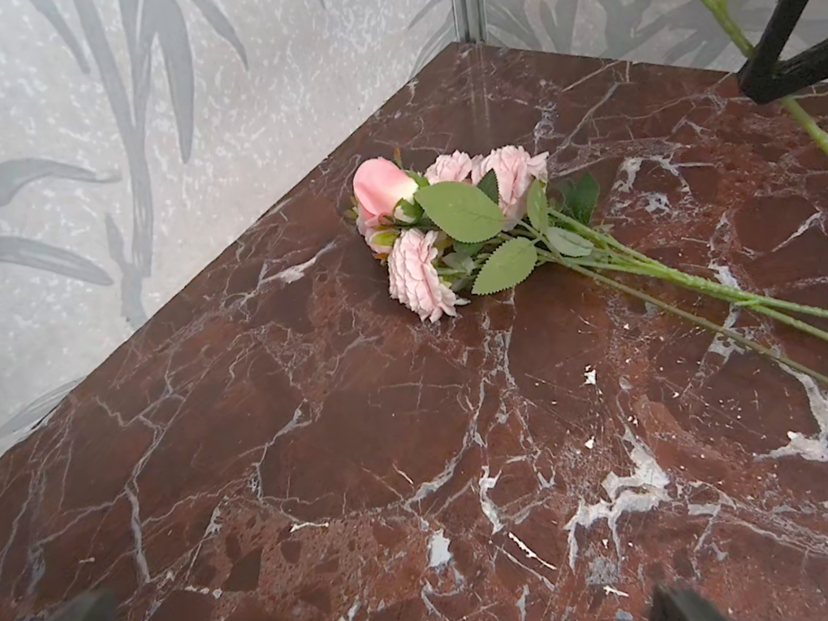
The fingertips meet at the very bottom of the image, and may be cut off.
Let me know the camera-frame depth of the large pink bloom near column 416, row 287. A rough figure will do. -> 428mm
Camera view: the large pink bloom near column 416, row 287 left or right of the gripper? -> right
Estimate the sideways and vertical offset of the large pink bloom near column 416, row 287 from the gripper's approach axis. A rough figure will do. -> right 26mm / down 90mm
